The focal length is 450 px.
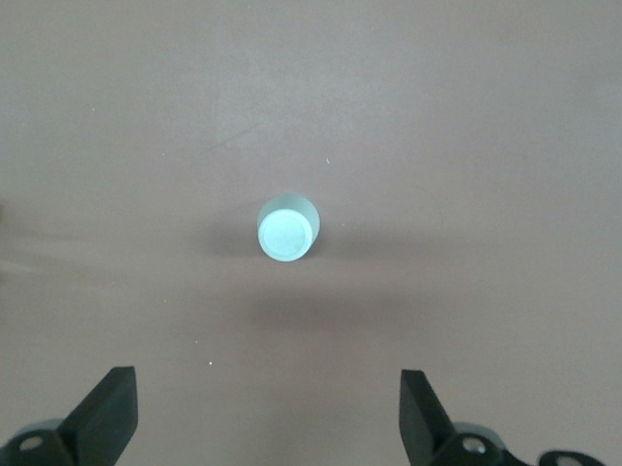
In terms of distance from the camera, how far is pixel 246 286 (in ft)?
1.85

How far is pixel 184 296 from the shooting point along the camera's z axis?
1.853 feet

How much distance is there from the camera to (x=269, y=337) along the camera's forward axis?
1.886 ft

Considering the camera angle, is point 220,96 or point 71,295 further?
point 71,295

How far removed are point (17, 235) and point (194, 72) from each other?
301mm

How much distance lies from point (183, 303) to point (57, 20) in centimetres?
37.0

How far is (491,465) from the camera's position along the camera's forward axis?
0.10m

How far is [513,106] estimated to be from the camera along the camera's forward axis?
20.81 inches

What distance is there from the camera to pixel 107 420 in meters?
0.13

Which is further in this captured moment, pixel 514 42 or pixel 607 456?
pixel 607 456

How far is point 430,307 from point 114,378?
1.582 ft

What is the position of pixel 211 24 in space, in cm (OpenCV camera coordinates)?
(-11.6, -24.3, 51.0)

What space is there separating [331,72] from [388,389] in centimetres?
40.5

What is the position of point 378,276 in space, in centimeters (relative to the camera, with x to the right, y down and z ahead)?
(8.3, 5.4, 56.3)

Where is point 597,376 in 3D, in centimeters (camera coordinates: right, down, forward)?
(37.0, 18.5, 58.7)

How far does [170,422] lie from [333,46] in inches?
20.47

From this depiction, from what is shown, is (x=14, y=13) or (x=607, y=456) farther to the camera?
(x=607, y=456)

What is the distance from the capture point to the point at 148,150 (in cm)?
53.4

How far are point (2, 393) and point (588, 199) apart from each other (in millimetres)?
789

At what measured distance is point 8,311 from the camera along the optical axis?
566 millimetres

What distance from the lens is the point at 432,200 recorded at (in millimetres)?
547
